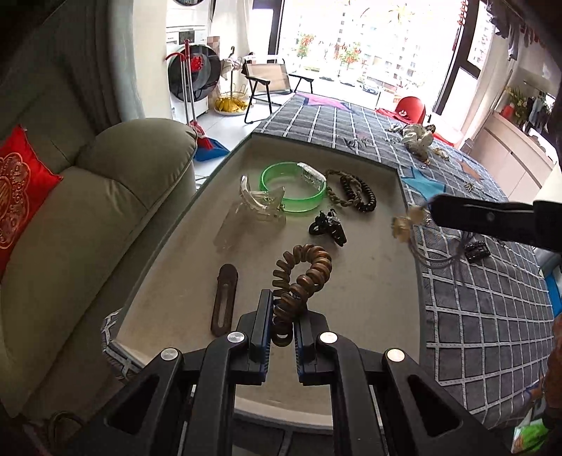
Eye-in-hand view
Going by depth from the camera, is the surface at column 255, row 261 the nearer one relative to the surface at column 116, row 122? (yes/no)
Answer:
Yes.
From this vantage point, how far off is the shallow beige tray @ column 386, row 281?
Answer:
0.187 m.
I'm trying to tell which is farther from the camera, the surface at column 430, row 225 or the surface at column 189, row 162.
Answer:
The surface at column 189, row 162.
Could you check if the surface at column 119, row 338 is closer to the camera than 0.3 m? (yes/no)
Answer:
Yes.
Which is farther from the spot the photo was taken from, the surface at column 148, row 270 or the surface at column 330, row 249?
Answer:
The surface at column 330, row 249.
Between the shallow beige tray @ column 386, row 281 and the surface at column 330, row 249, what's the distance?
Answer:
0.063 m.
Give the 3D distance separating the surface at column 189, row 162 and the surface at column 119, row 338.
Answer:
0.458 m.
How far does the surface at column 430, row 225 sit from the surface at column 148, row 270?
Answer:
0.327 m.
